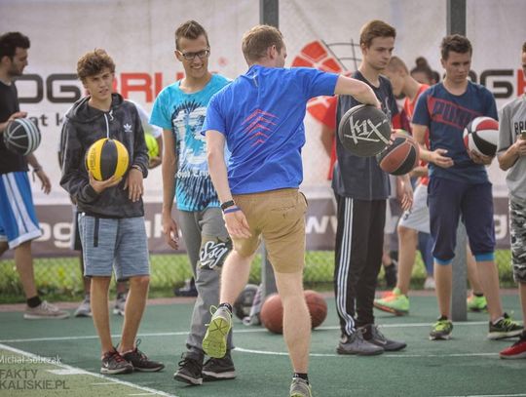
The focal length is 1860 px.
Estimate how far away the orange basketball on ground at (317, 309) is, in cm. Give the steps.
Edge pixels: (306, 290), (315, 328)
Actual span ≈ 33.7 cm
Apparent span = √((315 − 306)² + (328 − 290)²) = 39 px
Depth = focal length × actual span ÷ apparent span = 1860 × 33.7 ÷ 39 = 1607.2 cm
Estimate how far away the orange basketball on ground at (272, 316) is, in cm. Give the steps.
Edge pixels: (274, 293), (274, 334)
Actual span ≈ 34.4 cm
Apparent span = 334 − 293 = 41 px
Depth = focal length × actual span ÷ apparent span = 1860 × 34.4 ÷ 41 = 1560.6 cm
